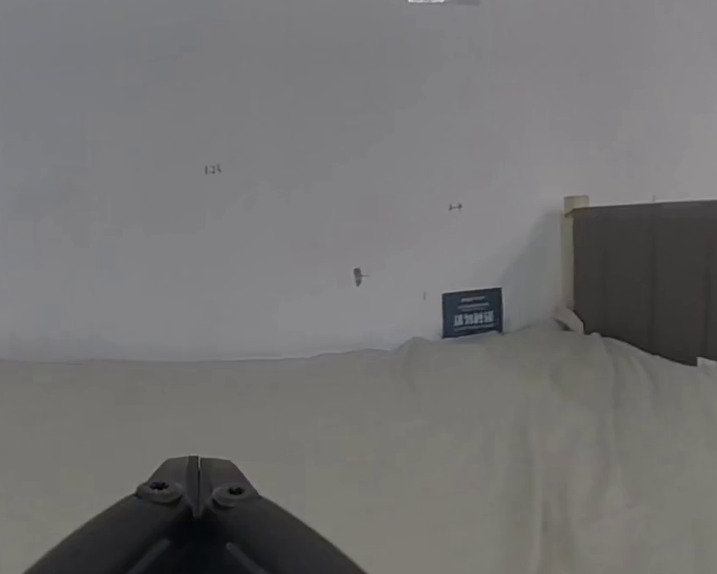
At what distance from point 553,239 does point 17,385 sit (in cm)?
137.9

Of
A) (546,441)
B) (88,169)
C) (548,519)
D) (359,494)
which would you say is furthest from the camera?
(88,169)

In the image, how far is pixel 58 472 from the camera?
0.495m

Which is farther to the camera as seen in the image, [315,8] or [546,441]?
[315,8]

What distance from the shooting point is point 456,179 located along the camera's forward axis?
1247 millimetres

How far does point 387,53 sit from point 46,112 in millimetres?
906

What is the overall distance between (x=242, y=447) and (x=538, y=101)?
1.190m

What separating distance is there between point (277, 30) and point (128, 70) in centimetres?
39.5

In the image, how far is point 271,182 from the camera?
1137mm

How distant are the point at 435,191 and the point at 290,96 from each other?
43.8 centimetres

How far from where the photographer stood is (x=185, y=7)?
1035 mm

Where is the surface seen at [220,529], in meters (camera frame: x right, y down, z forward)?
(-0.023, 0.045, 0.080)

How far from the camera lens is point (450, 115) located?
4.023ft

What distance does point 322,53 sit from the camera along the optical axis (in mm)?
1132

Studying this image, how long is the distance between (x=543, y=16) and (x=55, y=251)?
5.041ft

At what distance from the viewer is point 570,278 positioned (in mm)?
1262

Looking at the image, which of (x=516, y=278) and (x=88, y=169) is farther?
(x=516, y=278)

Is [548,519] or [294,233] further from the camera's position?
[294,233]

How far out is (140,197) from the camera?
1.066 meters

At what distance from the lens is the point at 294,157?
114.3 centimetres

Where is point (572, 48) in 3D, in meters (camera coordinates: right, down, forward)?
(0.698, -0.674, 1.296)

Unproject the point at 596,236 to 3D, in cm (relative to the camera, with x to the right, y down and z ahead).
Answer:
(59.7, -10.9, 113.1)

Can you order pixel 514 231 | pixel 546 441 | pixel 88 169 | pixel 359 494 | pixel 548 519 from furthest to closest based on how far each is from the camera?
pixel 514 231, pixel 88 169, pixel 546 441, pixel 359 494, pixel 548 519
